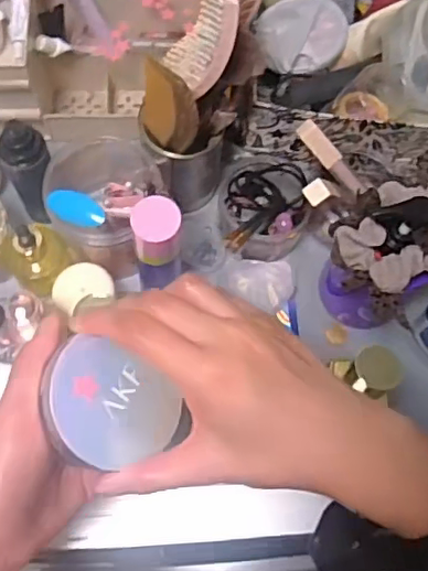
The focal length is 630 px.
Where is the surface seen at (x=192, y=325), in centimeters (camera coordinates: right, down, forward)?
(-1.1, 1.9, 31.1)

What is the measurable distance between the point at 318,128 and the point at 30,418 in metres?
0.345

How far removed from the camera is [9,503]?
30.9cm

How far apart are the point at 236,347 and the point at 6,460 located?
12.4 centimetres

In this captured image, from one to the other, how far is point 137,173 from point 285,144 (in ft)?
0.482

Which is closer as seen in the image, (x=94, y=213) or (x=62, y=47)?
(x=94, y=213)

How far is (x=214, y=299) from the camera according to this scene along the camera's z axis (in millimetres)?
328

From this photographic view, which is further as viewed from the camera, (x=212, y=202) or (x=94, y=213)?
(x=212, y=202)

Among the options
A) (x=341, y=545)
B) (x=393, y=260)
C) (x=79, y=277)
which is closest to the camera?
(x=341, y=545)

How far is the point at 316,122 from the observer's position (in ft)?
1.766

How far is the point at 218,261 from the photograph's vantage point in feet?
1.936

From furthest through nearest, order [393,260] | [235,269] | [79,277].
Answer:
[235,269], [79,277], [393,260]

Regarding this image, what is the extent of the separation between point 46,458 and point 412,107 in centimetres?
43.4

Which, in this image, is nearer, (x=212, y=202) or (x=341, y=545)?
(x=341, y=545)

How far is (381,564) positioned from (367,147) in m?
0.373

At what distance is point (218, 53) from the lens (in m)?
0.423

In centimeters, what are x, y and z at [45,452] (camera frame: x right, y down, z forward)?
(-8.5, 8.4, 32.2)

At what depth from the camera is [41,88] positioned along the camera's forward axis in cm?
62.5

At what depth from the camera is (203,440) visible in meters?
0.310

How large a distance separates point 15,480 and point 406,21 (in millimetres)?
493

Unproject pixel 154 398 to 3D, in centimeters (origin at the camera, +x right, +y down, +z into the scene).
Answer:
(-3.2, 6.0, 34.0)

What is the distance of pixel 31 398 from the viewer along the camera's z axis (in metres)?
0.319

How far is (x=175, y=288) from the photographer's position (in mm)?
331
